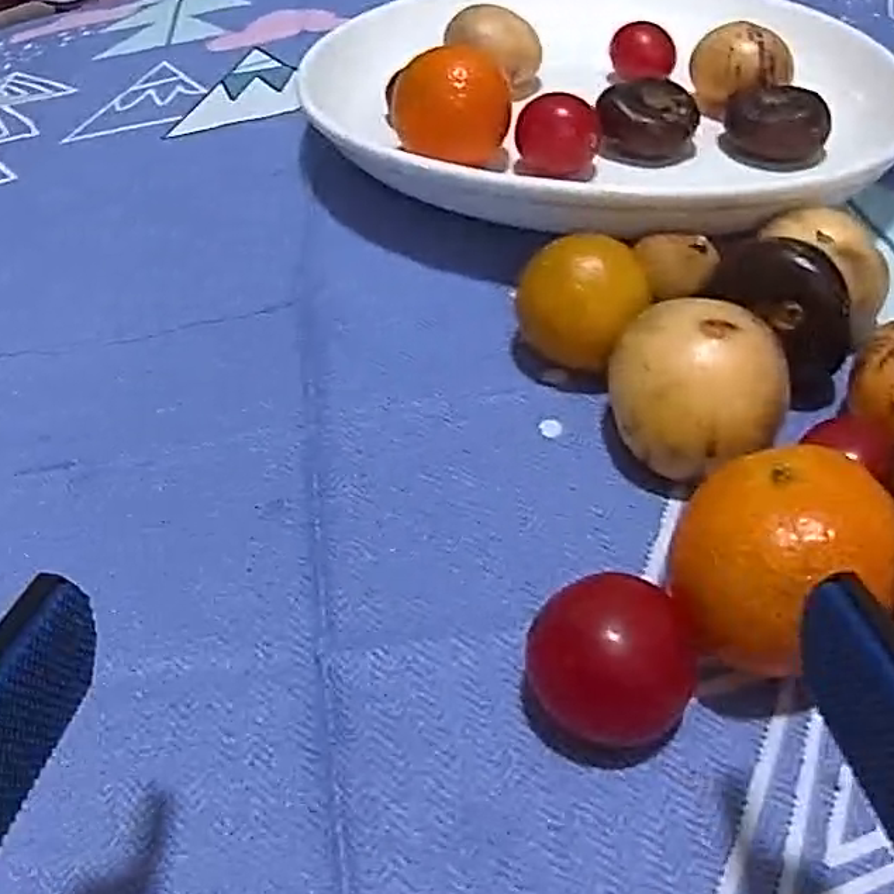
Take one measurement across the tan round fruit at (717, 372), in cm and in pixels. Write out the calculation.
Actual size: about 4.3 cm
Endpoints: (614, 419), (779, 345)
Size in the image = sqrt((779 - 614)^2 + (419 - 345)^2) = 181 px
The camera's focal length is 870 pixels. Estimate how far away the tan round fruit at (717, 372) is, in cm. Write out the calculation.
Distance from the camera = focal length * actual size / size in the image = 870 * 4.3 / 181 = 20.7 cm
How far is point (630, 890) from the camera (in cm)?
12.8
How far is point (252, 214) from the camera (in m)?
0.322
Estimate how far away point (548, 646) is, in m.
0.149
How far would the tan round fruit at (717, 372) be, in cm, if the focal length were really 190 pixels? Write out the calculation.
Distance from the camera = focal length * actual size / size in the image = 190 * 4.3 / 181 = 4.5 cm
